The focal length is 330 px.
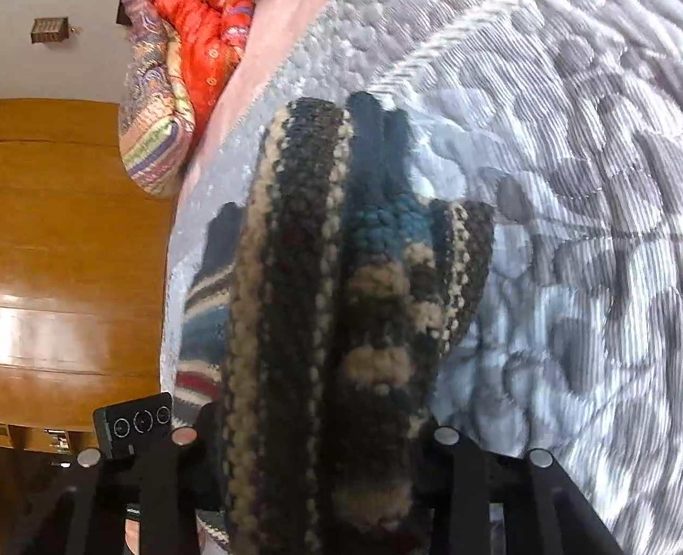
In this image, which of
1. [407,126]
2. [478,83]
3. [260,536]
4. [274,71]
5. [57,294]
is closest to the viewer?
[260,536]

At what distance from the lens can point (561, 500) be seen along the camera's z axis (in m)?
0.053

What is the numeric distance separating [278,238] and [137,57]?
2.546ft

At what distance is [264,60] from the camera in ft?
1.239

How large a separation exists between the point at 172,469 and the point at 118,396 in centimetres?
218.5

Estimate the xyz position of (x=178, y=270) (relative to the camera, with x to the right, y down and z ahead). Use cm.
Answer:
(-36.8, -1.9, 68.1)

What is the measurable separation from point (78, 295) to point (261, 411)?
7.220 ft

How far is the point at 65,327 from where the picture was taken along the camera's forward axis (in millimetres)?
1480

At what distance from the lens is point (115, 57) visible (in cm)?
134.5

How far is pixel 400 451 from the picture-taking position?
0.067 meters

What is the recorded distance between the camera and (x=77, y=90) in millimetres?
1491

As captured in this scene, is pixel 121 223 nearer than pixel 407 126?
No

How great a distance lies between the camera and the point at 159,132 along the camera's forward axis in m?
0.573

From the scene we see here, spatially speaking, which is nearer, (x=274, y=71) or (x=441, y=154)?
(x=441, y=154)

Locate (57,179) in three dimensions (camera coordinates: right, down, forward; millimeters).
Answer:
(-1870, -697, 1504)

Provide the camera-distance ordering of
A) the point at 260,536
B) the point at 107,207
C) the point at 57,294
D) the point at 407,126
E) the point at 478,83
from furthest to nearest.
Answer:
the point at 107,207 → the point at 57,294 → the point at 407,126 → the point at 478,83 → the point at 260,536

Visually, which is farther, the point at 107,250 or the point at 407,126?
the point at 107,250

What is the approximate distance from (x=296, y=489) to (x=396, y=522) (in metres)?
0.026

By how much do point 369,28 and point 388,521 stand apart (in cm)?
23.5

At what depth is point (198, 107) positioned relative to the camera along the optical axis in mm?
616

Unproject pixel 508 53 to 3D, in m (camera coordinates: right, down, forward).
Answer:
(0.064, -0.084, 0.089)

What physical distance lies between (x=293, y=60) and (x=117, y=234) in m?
2.050

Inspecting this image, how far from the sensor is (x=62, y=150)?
1.525m
